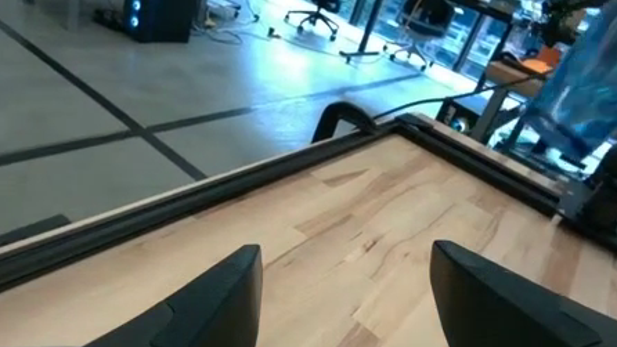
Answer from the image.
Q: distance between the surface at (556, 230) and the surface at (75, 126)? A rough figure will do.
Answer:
My estimate is 2.04 m.
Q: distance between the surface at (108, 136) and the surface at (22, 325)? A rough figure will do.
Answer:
My estimate is 1.93 m.
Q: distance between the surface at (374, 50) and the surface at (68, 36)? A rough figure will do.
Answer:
My estimate is 3.06 m.
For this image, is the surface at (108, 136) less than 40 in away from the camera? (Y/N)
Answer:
N
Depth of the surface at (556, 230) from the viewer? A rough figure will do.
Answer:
It's roughly 0.71 m from the lens.
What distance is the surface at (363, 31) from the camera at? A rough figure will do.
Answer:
Approximately 4.97 m.
